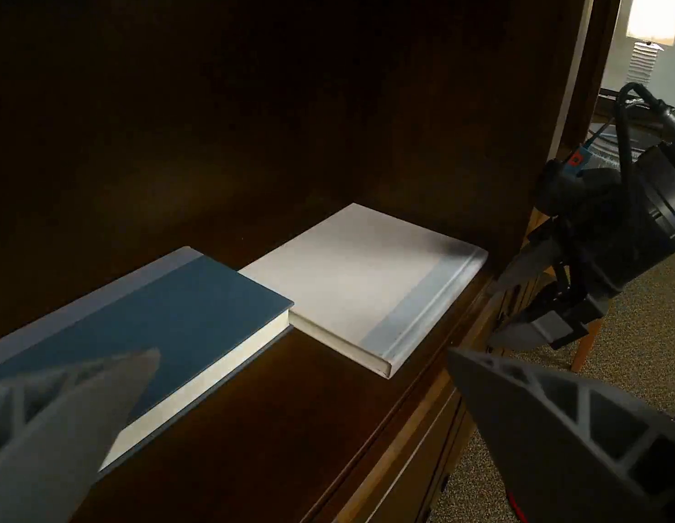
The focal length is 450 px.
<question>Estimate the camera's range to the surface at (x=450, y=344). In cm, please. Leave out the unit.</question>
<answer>44.5</answer>
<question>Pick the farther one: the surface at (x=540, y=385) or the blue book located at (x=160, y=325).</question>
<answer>blue book located at (x=160, y=325)</answer>
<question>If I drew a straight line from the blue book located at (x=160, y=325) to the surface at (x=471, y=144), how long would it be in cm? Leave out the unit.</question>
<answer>39.0</answer>
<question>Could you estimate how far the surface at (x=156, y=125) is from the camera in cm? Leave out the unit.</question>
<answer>39.9</answer>
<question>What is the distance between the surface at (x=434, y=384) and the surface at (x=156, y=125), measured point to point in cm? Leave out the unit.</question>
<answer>35.3</answer>
